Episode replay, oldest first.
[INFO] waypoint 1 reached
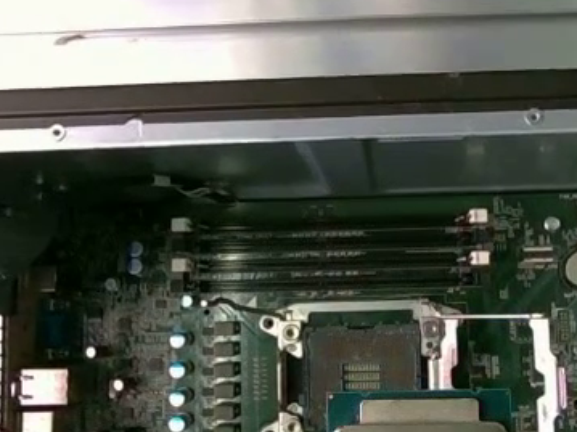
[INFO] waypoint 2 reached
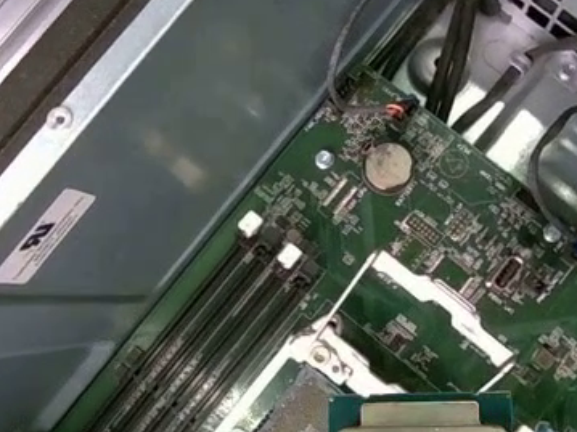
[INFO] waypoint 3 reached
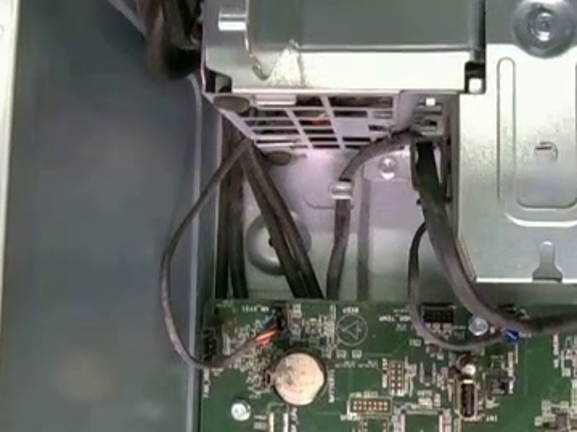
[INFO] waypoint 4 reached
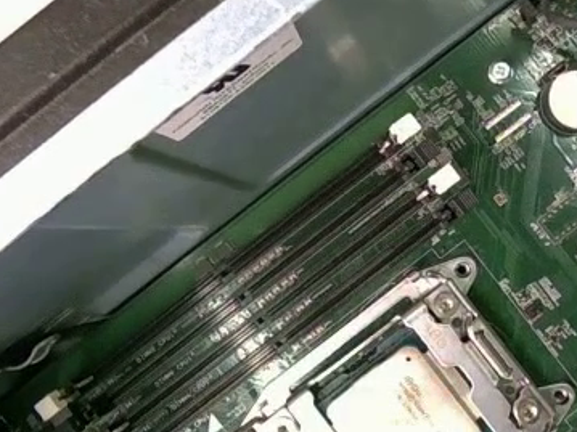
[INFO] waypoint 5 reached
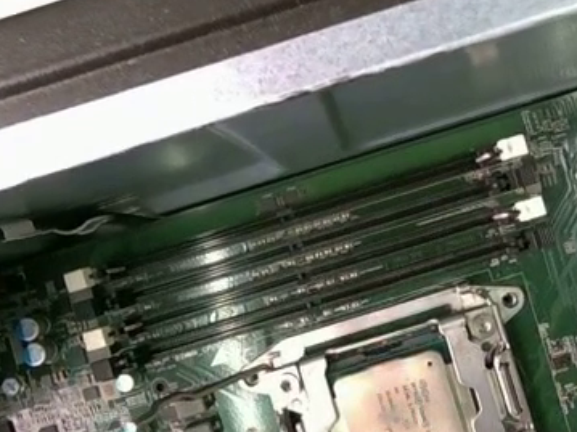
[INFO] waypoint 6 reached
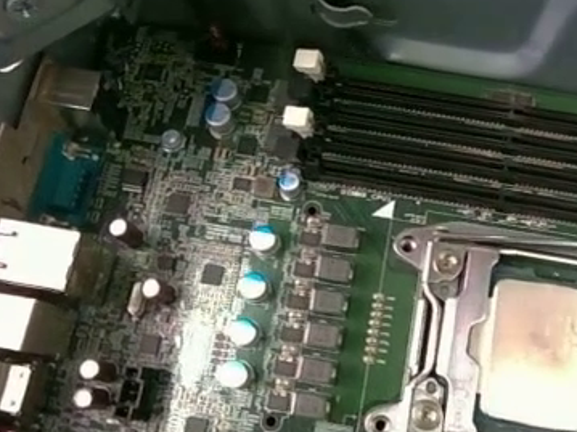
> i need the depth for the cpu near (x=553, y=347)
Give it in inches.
Approximately 7.1 inches
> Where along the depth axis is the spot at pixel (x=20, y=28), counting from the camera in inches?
Approximately 6.4 inches
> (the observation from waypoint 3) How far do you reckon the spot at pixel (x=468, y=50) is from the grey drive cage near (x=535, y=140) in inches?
Approximately 1.3 inches
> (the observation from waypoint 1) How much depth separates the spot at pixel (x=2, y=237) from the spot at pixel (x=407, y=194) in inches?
Approximately 2.0 inches
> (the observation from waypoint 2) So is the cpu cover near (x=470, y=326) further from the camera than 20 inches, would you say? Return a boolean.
False
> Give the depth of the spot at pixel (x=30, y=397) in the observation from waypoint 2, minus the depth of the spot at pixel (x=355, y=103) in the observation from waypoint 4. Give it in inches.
1.6 inches
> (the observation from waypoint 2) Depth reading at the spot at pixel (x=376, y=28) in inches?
Approximately 10.6 inches
